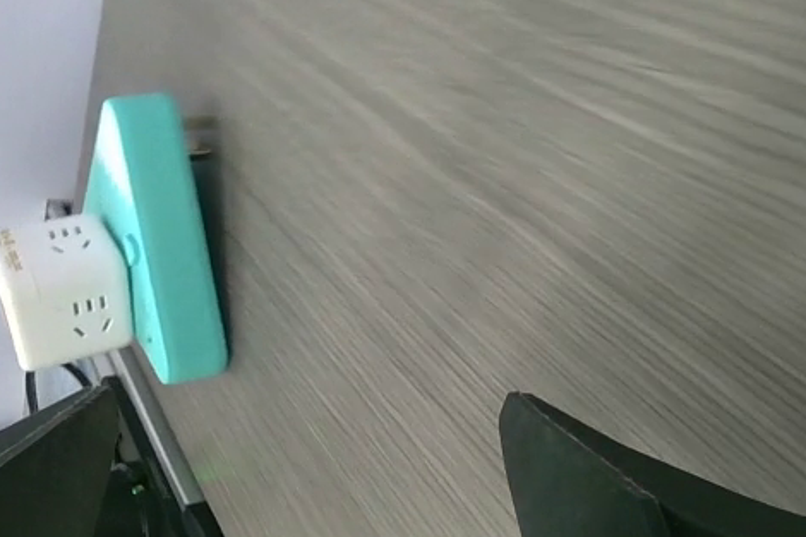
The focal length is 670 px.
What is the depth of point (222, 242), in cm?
32.8
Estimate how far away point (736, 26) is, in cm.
13.7
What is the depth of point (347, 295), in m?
0.249
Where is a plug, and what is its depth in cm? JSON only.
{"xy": [57, 273], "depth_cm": 31.5}
